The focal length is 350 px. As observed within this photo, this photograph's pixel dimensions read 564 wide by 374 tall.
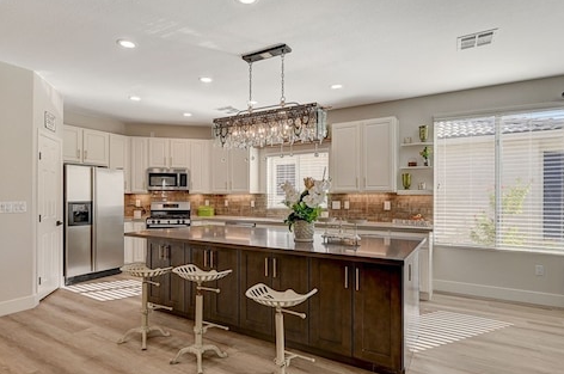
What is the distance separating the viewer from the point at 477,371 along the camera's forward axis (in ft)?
8.88

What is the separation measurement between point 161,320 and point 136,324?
264mm

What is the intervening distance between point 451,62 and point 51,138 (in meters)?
4.98

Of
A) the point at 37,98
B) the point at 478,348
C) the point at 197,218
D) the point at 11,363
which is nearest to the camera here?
the point at 11,363

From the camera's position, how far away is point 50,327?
3.37m

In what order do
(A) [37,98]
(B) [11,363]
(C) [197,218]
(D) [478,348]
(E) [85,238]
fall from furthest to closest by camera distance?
(C) [197,218], (E) [85,238], (A) [37,98], (D) [478,348], (B) [11,363]

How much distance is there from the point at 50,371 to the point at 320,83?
13.3 feet

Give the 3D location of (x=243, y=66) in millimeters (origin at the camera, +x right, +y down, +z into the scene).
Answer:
(-437, -1326, 3943)

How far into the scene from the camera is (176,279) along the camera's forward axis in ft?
12.5

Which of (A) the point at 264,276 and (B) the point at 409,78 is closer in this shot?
(A) the point at 264,276

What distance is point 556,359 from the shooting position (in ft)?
9.59

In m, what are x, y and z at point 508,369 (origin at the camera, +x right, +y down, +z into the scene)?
(1.72, 1.40, 2.73)

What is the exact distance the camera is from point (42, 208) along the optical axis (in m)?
4.28

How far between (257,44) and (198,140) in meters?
3.91

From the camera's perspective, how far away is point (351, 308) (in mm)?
2702

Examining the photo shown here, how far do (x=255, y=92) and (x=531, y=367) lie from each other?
164 inches

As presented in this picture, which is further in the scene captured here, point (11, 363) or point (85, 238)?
point (85, 238)

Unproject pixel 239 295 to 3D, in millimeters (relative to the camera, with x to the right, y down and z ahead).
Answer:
(-407, 1032, 3297)

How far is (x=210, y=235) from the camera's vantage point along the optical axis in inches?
143

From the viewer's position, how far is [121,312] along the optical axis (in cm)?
392

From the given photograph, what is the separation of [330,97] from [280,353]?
389 cm

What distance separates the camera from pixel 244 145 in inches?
152

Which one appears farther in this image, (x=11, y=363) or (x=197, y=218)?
(x=197, y=218)
